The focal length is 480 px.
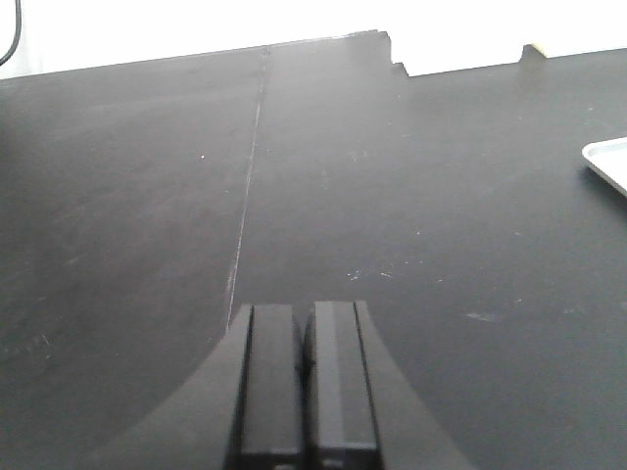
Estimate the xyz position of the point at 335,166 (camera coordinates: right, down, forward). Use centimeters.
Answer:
(3.0, -4.3, 44.0)

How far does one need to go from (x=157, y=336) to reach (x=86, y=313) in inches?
2.41

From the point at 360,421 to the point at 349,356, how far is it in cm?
1.6

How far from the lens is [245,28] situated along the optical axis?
29.76 inches

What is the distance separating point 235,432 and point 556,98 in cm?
51.3

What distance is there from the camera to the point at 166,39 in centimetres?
76.1

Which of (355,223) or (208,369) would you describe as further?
(355,223)

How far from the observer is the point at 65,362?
29.6 cm

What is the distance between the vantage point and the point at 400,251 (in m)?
0.337

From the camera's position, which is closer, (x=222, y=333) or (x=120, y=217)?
(x=222, y=333)

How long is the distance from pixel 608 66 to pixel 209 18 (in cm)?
54.2

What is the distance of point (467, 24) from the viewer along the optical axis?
531 millimetres

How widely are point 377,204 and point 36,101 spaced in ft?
1.826

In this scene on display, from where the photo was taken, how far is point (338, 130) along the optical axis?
0.497m

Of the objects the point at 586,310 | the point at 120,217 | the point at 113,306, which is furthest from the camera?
the point at 120,217

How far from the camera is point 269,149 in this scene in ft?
1.596

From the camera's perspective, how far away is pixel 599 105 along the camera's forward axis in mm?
465

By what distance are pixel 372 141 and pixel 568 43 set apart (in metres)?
0.284

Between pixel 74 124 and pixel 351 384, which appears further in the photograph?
pixel 74 124

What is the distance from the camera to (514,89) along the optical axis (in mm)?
516

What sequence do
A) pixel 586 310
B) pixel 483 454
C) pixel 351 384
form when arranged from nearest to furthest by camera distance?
pixel 351 384
pixel 483 454
pixel 586 310

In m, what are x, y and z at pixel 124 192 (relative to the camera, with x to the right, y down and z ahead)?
(-0.167, -0.020, 0.454)

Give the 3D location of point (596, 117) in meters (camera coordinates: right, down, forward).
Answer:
(0.269, -0.089, 0.447)
